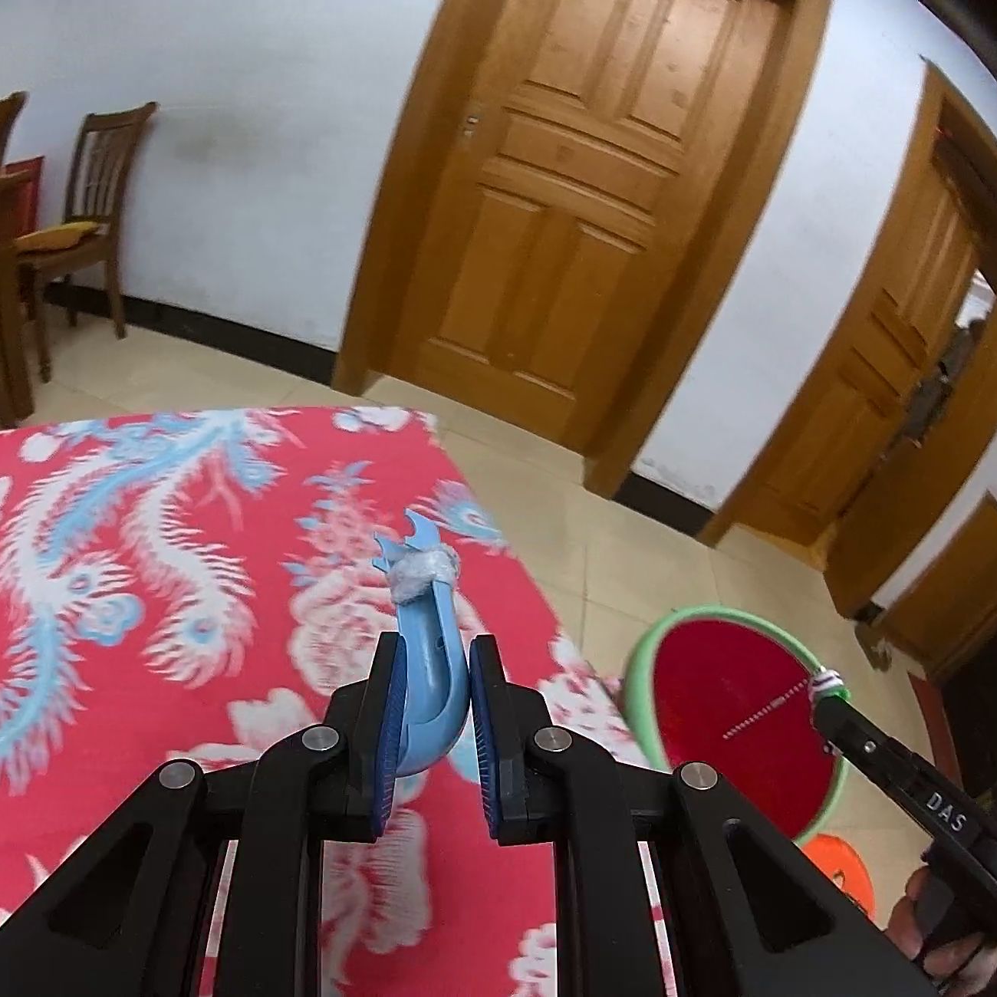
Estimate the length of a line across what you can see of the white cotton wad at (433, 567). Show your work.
Actual size ≈ 2.2 cm
Edges: (388, 584), (458, 558)
Size in the image = √((458 - 388)² + (584 - 558)²) = 75 px
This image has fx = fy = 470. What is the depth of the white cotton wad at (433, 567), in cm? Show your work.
Distance = focal length · actual size / size in the image = 470 · 2.2 / 75 = 13.8 cm
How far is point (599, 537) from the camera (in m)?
1.321
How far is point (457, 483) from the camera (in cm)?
37.4
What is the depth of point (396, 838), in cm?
17.5
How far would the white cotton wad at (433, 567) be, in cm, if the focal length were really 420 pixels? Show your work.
Distance = focal length · actual size / size in the image = 420 · 2.2 / 75 = 12.3 cm
